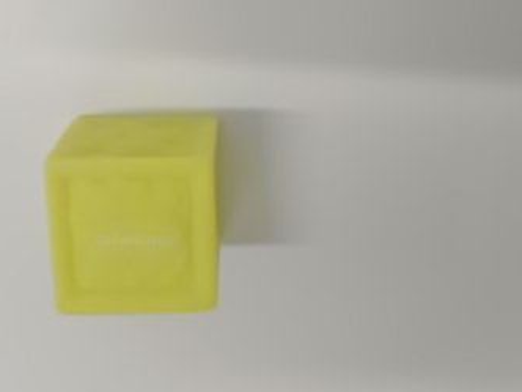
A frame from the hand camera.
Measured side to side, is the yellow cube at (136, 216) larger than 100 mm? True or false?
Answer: false
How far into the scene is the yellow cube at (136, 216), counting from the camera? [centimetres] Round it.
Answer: 25 cm
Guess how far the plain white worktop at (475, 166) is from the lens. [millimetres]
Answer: 302 mm
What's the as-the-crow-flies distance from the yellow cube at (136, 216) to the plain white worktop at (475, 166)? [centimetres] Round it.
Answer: 13 cm
